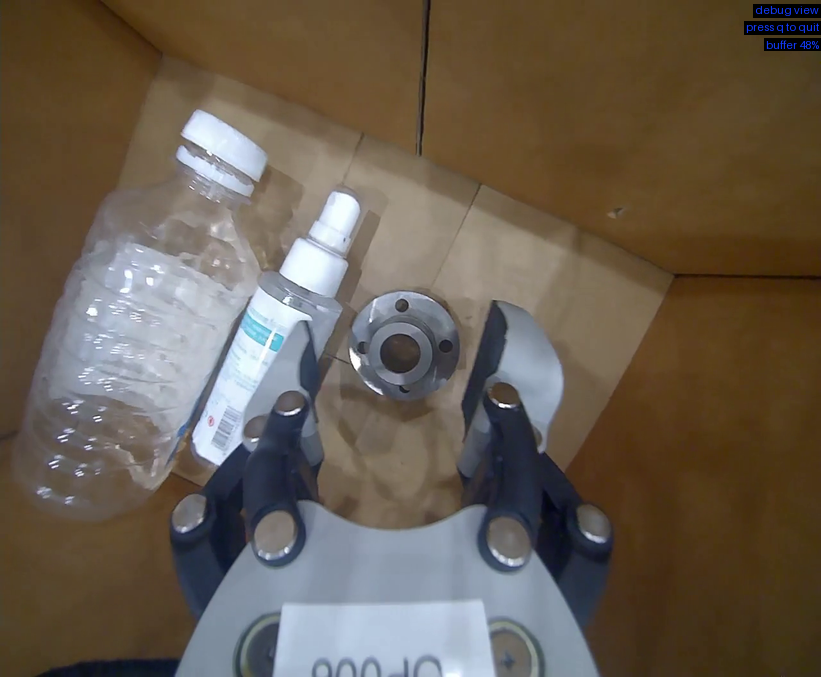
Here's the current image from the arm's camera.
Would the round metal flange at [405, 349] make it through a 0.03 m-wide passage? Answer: Nope.
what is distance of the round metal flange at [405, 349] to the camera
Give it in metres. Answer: 0.152 m.
